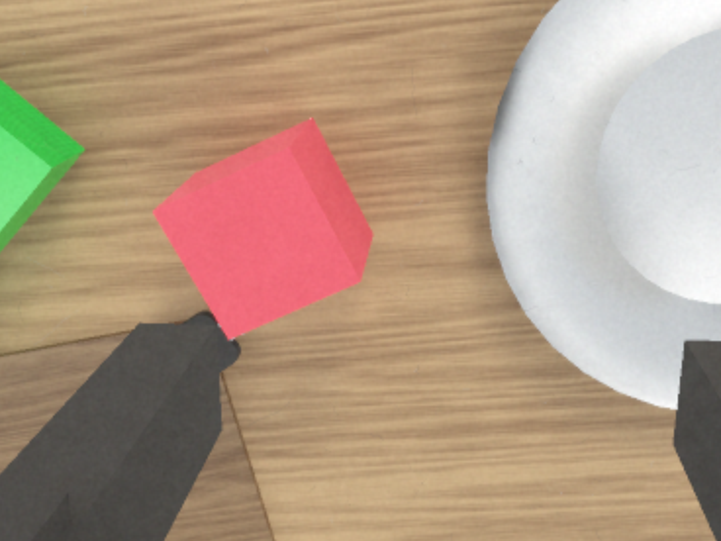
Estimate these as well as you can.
Of the two, point (332, 522) and the cube seen at (269, 230), the one nearest the camera is the cube seen at (269, 230).
As the crow flies, point (332, 522) to the cube seen at (269, 230) is 13.1 centimeters.
The distance from the camera to point (533, 49) is 24.0 centimeters.
Along the camera's viewing axis, point (273, 291) is 24.5 centimeters out.
distance from point (224, 508) to point (353, 344) is roughly 7.9 centimeters
Relative to the camera, point (351, 463) sits at a depth of 31.0 centimeters.
